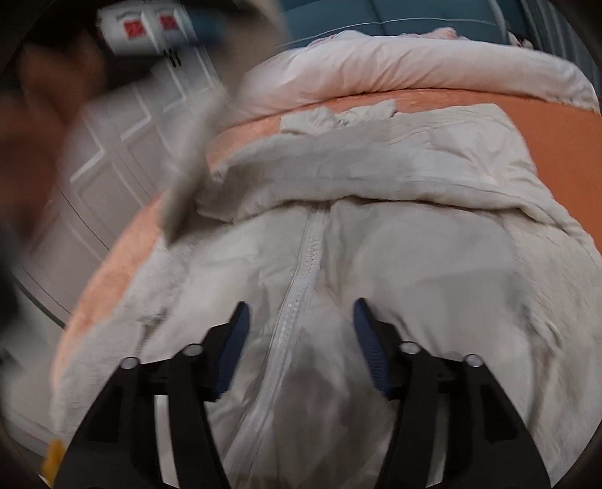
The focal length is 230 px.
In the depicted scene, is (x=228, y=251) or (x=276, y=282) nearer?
(x=276, y=282)

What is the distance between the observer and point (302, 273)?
0.493 ft

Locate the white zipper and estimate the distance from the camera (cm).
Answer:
[297, 286], 14.3 cm

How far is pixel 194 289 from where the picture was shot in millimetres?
178

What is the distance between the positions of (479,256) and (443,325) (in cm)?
5.3

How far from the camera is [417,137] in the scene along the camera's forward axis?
0.758 ft

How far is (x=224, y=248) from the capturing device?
0.689ft

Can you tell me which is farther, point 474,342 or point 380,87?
point 380,87

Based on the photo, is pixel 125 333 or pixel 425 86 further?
pixel 425 86

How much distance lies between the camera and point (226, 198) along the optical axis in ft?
0.85

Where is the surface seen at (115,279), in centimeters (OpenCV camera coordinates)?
(-35.9, 6.7, 33.6)

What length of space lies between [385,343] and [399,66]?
72.8 cm

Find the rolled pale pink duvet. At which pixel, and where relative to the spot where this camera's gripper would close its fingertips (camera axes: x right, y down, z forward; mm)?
(395,64), offset (271, -560, 348)

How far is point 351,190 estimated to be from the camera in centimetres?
18.8

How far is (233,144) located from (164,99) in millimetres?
1028

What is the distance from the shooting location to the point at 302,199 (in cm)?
21.4

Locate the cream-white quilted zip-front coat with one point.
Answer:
(376, 263)

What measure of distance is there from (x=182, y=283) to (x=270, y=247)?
0.10 metres

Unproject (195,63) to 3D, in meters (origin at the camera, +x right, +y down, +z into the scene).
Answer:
(-0.836, -1.420, 1.253)

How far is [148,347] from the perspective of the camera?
0.14 m

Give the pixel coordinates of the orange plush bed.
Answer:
[557, 124]
